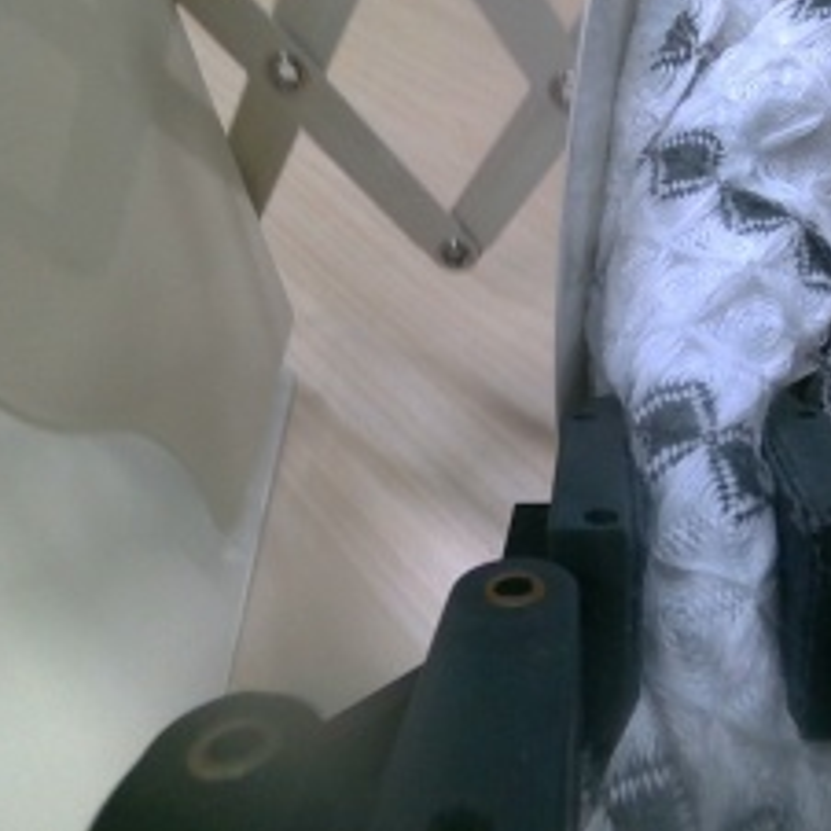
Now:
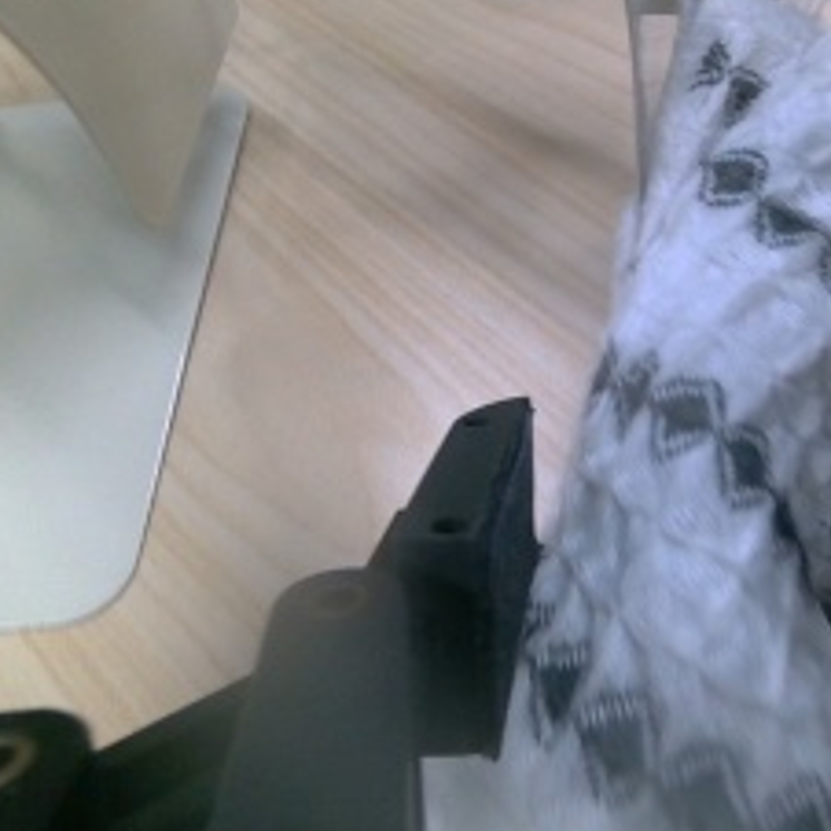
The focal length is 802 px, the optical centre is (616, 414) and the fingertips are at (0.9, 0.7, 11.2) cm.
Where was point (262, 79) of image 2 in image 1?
[304, 351]
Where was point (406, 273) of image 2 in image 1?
[417, 543]
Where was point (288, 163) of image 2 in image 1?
[325, 435]
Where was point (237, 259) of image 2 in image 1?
[283, 525]
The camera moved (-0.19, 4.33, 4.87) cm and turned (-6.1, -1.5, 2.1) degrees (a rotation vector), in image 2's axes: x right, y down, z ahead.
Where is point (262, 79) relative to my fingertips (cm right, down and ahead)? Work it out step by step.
Match in image 1: (304, 351)
Lens distortion: small
Corrected for the turn = (304, 351) rotated by (6.1, 1.5, -2.1) degrees = (320, 276)
Parallax in y = 276 - 79 = 197 px
Pixels from centre = 276 - 414 = -138 px
Depth = (focal length * move down - pixels from centre * move ahead) / parallax = (802 * 4.33 - (-138) * 4.87) / 197 = (3472.66 - (-672.06)) / 197 = 4144.72 / 197 = 21.0 cm
Right of the camera = (x - centre x) * depth / focal length = (262 - 616) * 21.0 / 802 = -9.3 cm
Down from the camera = (y - centre y) * depth / focal length = (79 - 414) * 21.0 / 802 = -8.8 cm
Offset = (right, down, depth) - fingertips = (-9.3, -8.8, 21.0) - (0.9, 0.7, 11.2) = (-10.2, -9.5, 9.8) cm
Between the fingers? no
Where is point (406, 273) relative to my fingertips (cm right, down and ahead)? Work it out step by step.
Match in image 1: (417, 543)
Lens distortion: small
Corrected for the turn = (417, 543) rotated by (6.1, 1.5, -2.1) degrees = (445, 463)
Parallax in y = 463 - 273 = 190 px
Pixels from centre = 463 - 414 = 49 px
Depth = (focal length * move down - pixels from centre * move ahead) / parallax = (802 * 4.33 - 49 * 4.87) / 190 = (3472.66 - 238.63) / 190 = 3234.03 / 190 = 17.0 cm
Right of the camera = (x - centre x) * depth / focal length = (406 - 616) * 17.0 / 802 = -4.5 cm
Down from the camera = (y - centre y) * depth / focal length = (273 - 414) * 17.0 / 802 = -3.0 cm
Offset = (right, down, depth) - fingertips = (-4.5, -3.0, 17.0) - (0.9, 0.7, 11.2) = (-5.4, -3.7, 5.8) cm
Between the fingers? no
